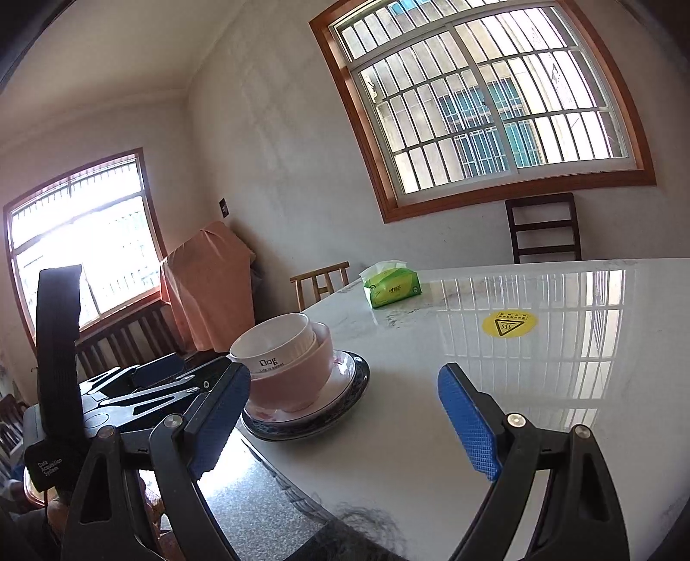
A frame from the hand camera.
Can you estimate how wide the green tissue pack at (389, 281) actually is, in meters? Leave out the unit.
0.135

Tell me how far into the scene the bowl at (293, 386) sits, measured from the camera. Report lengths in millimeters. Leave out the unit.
278

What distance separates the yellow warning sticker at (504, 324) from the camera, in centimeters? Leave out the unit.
38.6

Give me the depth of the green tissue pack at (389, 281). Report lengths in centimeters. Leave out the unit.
64.3

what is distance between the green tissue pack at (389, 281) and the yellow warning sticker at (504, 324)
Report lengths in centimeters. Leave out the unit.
31.3

